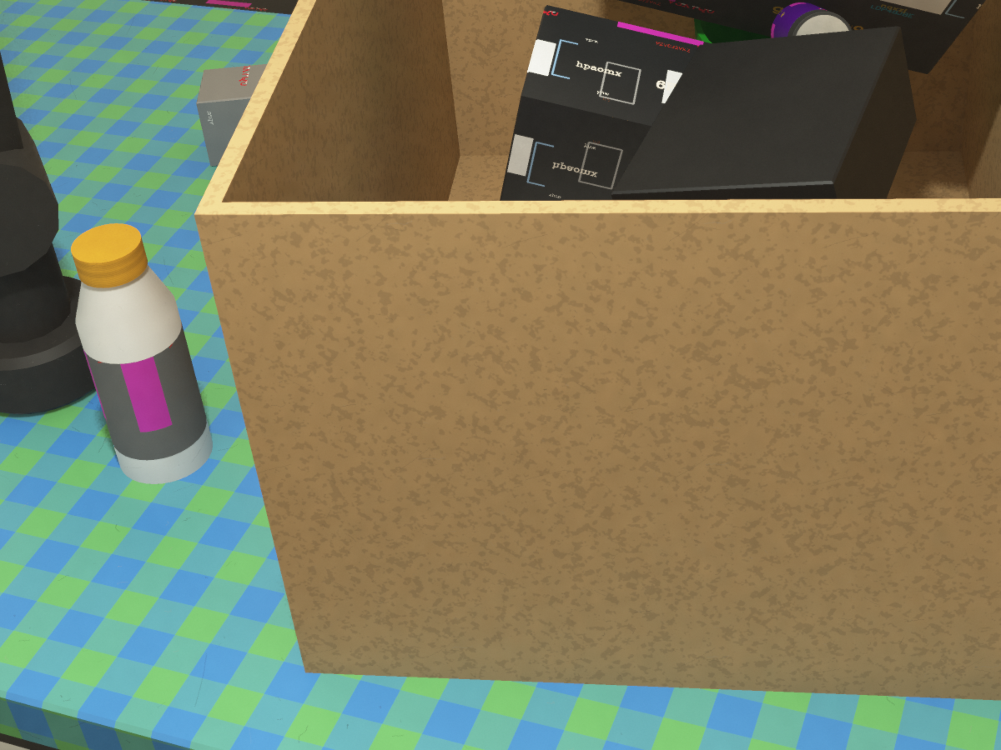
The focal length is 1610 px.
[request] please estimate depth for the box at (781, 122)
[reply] 0.574 meters.
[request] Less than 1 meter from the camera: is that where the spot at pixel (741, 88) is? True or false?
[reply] True.
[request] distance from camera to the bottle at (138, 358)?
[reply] 0.700 meters.
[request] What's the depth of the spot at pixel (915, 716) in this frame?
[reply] 0.605 meters.
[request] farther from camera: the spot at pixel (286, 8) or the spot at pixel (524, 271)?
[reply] The spot at pixel (286, 8).
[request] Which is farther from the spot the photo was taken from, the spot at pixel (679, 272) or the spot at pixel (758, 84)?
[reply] The spot at pixel (758, 84).
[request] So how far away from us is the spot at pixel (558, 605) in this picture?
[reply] 0.604 meters.
